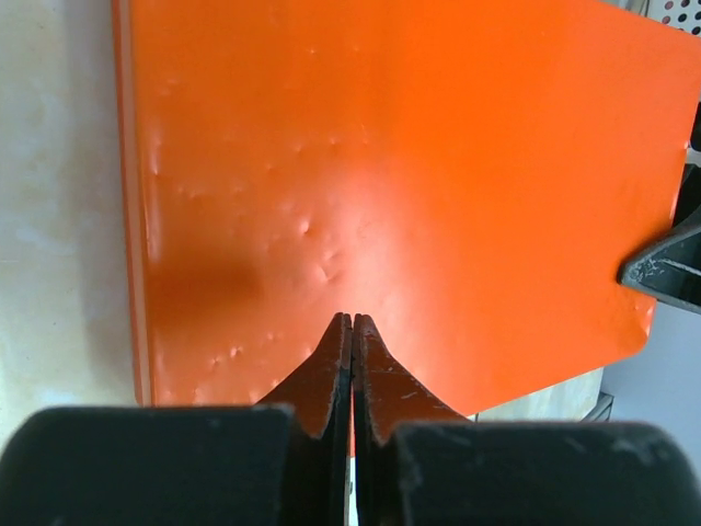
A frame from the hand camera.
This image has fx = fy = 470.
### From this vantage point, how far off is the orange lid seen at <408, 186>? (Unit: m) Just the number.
0.194

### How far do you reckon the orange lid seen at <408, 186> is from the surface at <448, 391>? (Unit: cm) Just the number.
10.3

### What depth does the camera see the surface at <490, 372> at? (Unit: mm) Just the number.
243

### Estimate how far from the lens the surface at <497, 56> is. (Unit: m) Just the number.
0.205

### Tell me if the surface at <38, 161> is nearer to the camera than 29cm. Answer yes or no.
Yes

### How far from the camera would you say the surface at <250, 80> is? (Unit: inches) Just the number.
6.0

